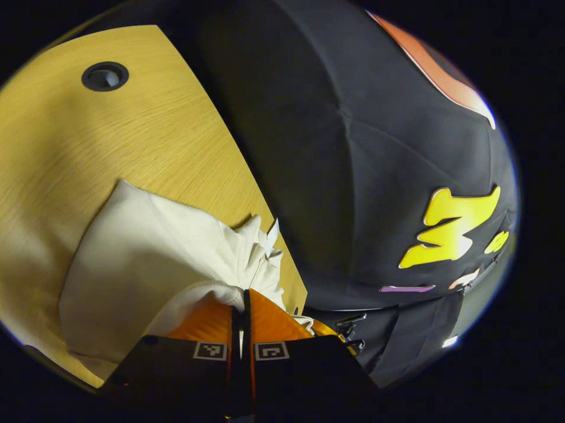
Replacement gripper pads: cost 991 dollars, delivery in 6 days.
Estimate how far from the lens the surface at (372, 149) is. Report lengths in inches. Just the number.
10.0

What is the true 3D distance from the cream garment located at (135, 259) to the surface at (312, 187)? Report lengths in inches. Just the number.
11.9

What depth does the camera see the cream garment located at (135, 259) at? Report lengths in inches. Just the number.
4.3

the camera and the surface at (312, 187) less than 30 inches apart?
yes

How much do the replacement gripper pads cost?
991 dollars

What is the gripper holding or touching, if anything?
A cream cloth

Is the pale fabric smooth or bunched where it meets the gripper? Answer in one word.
Bunched

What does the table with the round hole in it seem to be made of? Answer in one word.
Wood

